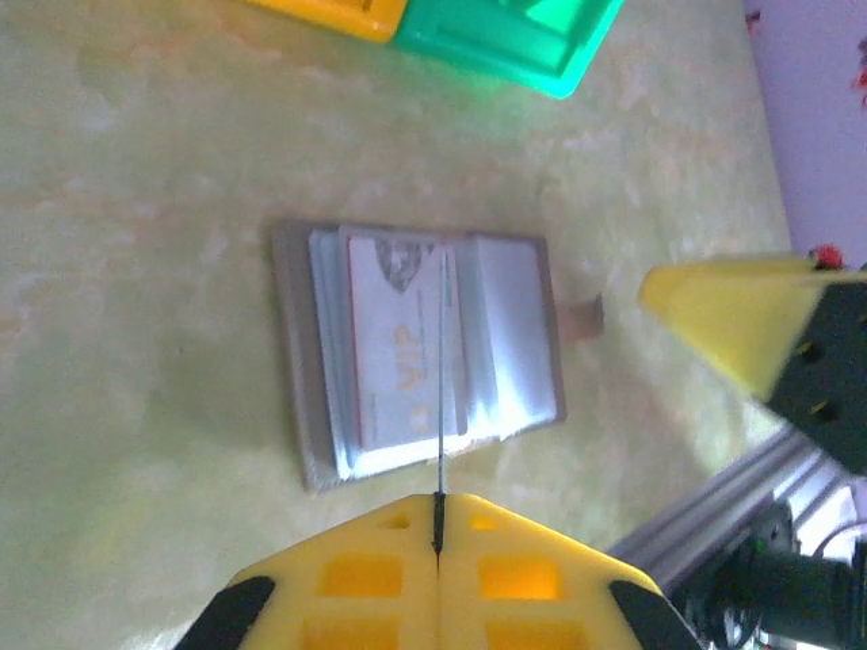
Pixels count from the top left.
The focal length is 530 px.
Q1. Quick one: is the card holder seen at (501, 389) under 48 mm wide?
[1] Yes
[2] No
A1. 2

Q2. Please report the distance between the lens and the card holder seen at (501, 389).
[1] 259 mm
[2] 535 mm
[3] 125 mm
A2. 1

